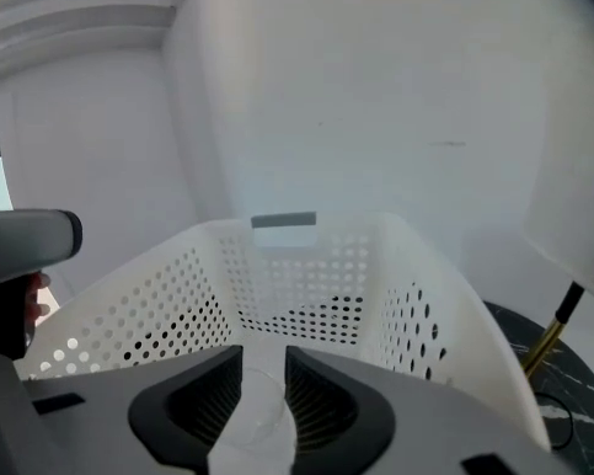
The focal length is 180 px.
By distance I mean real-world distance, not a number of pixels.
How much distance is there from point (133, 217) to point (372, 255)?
1221mm

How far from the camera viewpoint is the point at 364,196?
0.429 meters

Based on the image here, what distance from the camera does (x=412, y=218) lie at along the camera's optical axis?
37.5 centimetres

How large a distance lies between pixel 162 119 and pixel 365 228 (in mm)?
1336

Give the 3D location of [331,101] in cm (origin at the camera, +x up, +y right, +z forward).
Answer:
(31.3, 8.7, 39.0)

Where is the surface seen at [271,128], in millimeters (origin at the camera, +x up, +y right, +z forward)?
(329, -69, 522)

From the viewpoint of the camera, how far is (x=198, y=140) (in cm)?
80.3

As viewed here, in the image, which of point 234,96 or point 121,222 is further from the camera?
point 121,222

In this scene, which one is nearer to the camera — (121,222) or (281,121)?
(281,121)

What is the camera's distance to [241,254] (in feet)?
0.794

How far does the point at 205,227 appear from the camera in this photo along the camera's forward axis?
236 mm

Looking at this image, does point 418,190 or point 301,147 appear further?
point 301,147

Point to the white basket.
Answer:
(128, 314)

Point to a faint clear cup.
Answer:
(262, 412)

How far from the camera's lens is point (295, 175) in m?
0.533

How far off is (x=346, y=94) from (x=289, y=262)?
390 millimetres

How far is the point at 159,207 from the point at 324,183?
3.375 feet

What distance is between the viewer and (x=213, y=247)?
246mm

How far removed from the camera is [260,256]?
9.37 inches
